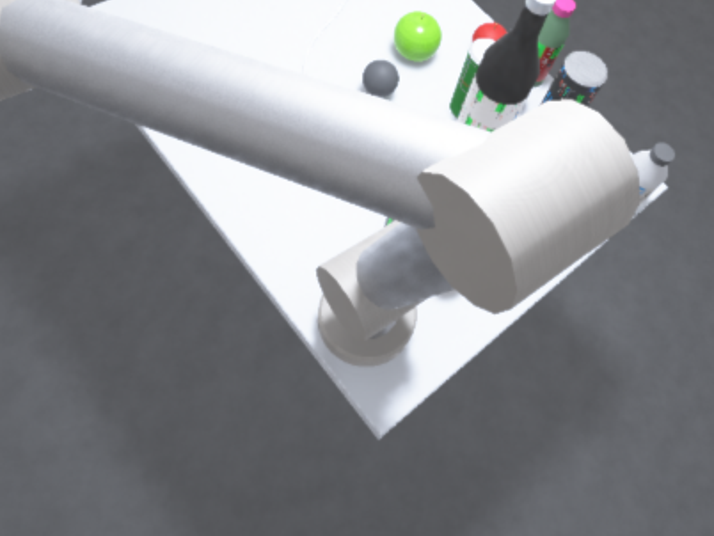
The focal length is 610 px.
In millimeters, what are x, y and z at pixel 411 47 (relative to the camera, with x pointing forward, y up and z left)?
(918, 341, -85)

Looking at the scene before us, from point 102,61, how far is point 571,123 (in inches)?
12.41

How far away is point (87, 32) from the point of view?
0.437 metres

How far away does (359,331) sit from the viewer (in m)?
0.640

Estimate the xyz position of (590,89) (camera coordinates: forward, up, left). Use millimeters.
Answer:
(836, 256, -337)

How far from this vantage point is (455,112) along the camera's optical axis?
91.9 centimetres

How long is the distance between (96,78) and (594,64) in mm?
682

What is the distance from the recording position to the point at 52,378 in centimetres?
149.7

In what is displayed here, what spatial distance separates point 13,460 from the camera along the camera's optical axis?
1.428 metres

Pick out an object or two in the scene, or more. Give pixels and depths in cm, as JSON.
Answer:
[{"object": "ball", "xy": [380, 78], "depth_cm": 88.5}, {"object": "can", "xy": [578, 78], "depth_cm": 82.9}]

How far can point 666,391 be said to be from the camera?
1599 mm

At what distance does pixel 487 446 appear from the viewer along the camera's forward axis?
59.48 inches

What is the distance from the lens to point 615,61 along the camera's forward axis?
205.0 cm
